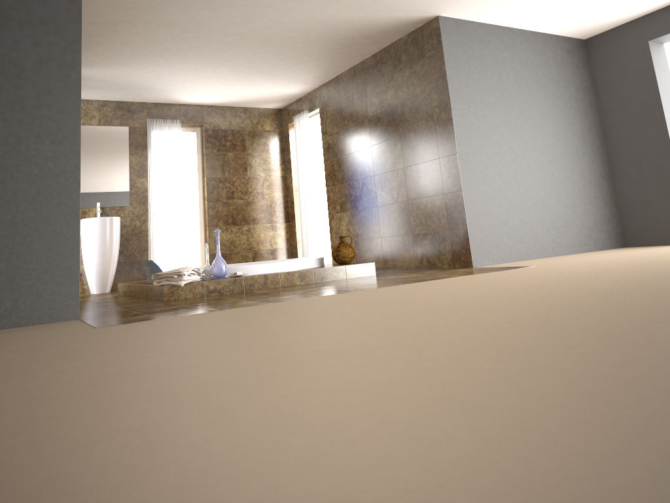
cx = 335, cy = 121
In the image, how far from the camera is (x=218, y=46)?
608 cm

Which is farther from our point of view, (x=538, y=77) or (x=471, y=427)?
(x=538, y=77)

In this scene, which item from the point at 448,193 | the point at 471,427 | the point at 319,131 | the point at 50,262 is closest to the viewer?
the point at 471,427

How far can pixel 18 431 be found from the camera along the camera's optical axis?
1130 millimetres

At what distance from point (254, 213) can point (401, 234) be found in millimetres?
2879

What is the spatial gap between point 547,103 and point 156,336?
16.8 feet

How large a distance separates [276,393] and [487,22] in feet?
17.8

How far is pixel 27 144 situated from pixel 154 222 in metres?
4.14

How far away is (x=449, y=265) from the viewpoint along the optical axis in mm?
5500

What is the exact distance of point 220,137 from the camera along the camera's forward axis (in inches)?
329

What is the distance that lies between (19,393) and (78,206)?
236 cm

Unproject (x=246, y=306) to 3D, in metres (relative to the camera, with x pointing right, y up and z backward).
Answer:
(-0.52, -1.10, -3.37)

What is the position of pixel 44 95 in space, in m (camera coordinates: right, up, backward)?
(-1.92, 0.17, -3.74)

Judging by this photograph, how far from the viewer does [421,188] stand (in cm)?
592

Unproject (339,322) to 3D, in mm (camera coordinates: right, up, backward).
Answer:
(20, -822, -2311)

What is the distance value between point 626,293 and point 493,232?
3.09m

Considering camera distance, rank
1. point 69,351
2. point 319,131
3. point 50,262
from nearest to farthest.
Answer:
point 69,351
point 50,262
point 319,131

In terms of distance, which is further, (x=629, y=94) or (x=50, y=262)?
(x=629, y=94)

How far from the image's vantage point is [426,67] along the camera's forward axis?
5.91 metres

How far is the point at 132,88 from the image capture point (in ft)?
23.8

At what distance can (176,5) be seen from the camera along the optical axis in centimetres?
501

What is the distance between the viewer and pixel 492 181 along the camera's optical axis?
5.60m

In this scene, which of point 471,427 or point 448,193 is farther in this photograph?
point 448,193
